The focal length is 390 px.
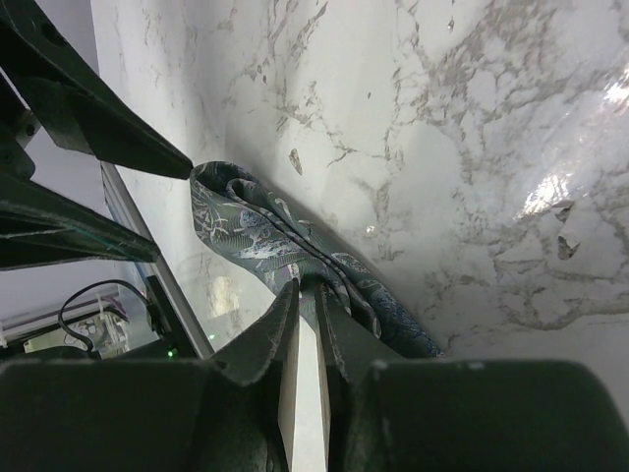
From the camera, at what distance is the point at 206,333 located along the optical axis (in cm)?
32.7

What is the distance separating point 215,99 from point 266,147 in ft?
0.17

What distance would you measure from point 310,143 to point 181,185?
166 mm

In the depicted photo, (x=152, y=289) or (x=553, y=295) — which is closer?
(x=553, y=295)

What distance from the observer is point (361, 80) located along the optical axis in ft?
0.39

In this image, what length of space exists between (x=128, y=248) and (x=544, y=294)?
154 mm

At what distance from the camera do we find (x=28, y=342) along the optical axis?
0.63 metres

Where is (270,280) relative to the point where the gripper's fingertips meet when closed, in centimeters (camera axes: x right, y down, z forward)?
(-1.6, -0.2, 1.4)

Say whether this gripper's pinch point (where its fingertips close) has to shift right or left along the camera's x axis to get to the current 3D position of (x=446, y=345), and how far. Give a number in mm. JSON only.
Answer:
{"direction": "right", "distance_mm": 43}

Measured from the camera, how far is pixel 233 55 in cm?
17.8

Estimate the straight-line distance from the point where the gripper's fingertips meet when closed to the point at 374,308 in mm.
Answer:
29

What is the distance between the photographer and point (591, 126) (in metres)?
0.07

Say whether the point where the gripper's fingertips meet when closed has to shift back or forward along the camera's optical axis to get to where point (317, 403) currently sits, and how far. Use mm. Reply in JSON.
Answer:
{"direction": "forward", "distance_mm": 48}

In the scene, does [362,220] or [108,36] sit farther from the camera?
[108,36]

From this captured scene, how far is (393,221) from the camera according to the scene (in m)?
0.12

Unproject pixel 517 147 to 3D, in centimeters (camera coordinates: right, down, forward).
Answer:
(4.7, -2.0, 8.7)

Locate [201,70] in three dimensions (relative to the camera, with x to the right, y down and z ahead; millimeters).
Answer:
(-60, -91, 208)

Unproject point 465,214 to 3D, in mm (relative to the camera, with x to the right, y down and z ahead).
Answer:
(41, -6, 102)

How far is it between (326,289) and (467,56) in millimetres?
85

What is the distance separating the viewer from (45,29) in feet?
0.51

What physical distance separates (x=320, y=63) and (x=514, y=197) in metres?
0.08

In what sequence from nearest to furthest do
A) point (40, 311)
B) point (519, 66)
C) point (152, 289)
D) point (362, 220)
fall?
1. point (519, 66)
2. point (362, 220)
3. point (152, 289)
4. point (40, 311)

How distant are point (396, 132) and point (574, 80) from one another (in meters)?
0.05

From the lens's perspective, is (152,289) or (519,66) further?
(152,289)

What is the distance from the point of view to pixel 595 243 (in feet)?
0.26

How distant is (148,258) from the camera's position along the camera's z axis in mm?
172

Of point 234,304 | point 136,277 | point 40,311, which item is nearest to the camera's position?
point 234,304
